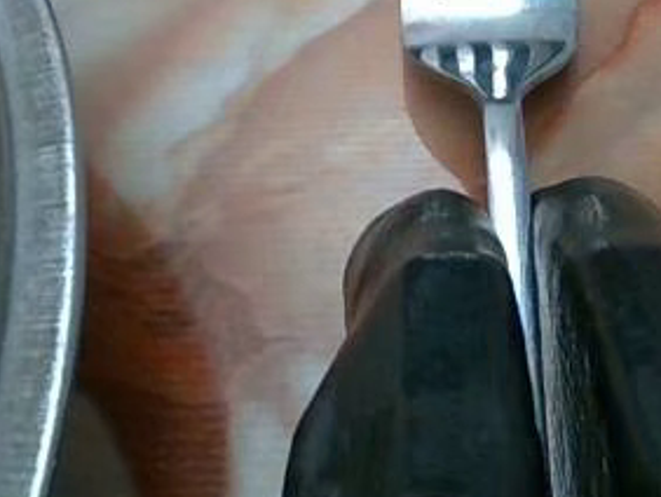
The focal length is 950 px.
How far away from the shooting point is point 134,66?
130 millimetres

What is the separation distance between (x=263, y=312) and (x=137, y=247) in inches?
0.74

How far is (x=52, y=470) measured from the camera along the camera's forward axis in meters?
0.07

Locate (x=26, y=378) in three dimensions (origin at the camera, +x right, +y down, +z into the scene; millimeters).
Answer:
(-22, 9, 70)

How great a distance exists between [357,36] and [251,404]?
0.05m

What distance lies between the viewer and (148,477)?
98 mm

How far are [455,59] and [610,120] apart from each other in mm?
22

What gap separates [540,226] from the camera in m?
0.11

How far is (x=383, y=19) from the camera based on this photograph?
12.8 centimetres

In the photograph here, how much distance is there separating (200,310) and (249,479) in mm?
21

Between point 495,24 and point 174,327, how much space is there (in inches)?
2.29

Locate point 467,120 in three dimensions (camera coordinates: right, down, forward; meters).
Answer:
(0.018, -0.017, 0.120)

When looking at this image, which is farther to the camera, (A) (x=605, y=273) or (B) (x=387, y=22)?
(B) (x=387, y=22)

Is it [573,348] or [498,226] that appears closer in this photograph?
[573,348]

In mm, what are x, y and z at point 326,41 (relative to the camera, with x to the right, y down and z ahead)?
(0, -28, 127)

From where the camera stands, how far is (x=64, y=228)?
76 mm

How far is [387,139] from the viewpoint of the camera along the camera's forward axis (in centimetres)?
11.7

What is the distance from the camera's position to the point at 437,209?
0.10 m

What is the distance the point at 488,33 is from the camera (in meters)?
0.12

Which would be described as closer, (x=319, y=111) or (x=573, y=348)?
(x=573, y=348)
